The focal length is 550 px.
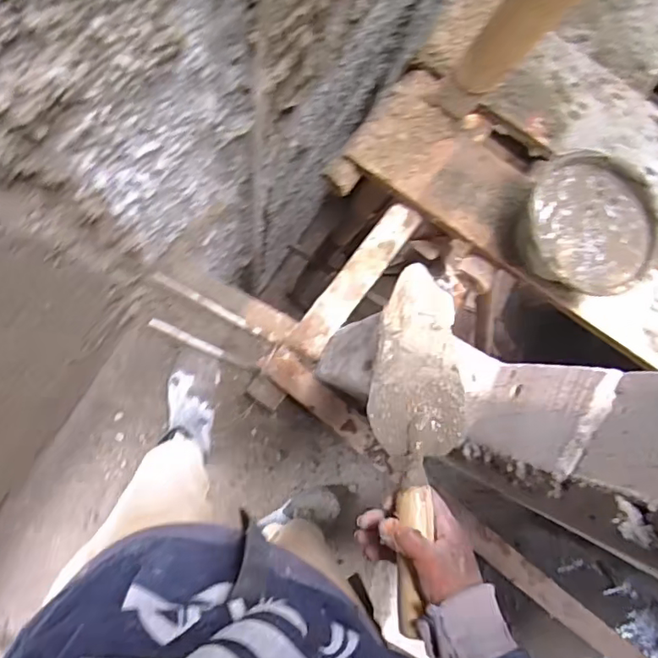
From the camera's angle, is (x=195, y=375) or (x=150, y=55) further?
(x=195, y=375)

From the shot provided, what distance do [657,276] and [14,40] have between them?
45.03 inches

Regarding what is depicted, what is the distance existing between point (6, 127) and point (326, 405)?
746mm

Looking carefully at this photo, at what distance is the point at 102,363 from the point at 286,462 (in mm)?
440

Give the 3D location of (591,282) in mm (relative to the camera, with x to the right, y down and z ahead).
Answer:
(461, -82, 970)

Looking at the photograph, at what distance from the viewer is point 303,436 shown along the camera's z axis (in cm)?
122.4

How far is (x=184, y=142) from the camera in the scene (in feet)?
2.697

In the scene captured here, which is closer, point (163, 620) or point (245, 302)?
point (163, 620)

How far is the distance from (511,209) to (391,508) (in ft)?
2.466

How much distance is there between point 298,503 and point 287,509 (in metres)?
0.026

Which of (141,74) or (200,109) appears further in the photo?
(200,109)

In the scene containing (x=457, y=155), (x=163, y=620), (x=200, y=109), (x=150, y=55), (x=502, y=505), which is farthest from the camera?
(x=502, y=505)

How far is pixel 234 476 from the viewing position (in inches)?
47.70

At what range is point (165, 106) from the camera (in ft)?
2.277

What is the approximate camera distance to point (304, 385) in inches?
41.45

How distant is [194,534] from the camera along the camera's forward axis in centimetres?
49.3

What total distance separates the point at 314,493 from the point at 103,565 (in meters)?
0.798

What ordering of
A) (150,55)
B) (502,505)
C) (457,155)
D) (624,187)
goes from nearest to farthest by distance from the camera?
(150,55), (624,187), (457,155), (502,505)

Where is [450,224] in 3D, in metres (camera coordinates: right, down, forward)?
(0.242, -0.208, 1.103)

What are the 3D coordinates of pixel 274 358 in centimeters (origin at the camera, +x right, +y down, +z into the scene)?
(-10.5, 5.6, 105.9)

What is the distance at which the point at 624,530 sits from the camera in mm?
357

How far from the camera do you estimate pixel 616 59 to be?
45.60 inches

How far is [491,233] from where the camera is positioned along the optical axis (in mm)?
1108
